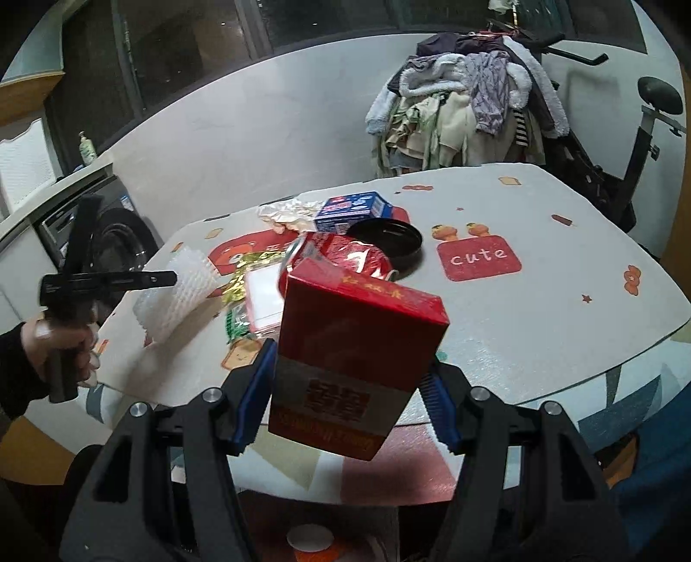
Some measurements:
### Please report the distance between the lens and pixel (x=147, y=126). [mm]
861

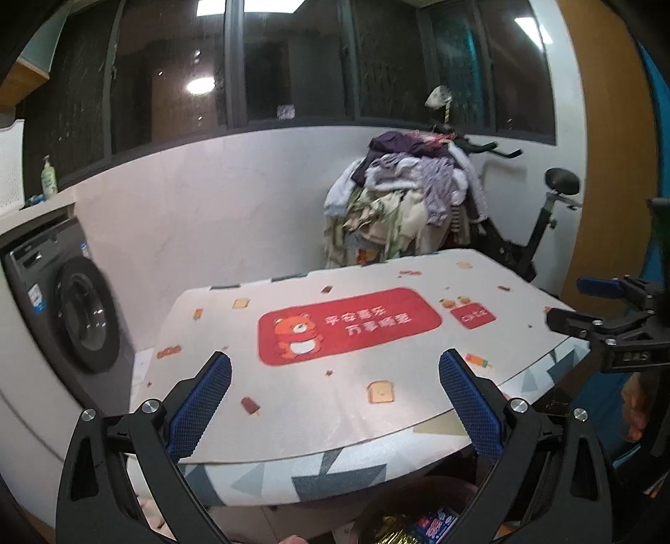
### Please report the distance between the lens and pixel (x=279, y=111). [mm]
1229

